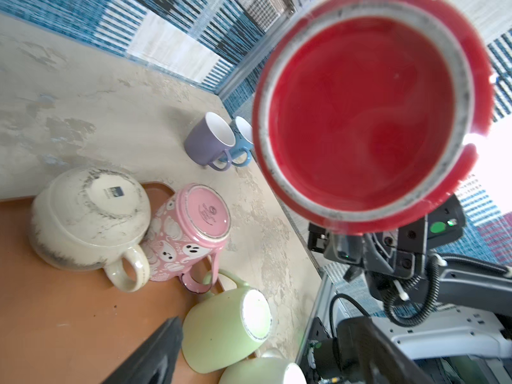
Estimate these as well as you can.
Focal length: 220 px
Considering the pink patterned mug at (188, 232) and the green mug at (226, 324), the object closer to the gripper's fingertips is the pink patterned mug.
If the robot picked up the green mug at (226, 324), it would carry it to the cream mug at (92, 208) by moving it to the left in the frame.
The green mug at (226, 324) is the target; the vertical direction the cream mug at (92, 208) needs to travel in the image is down.
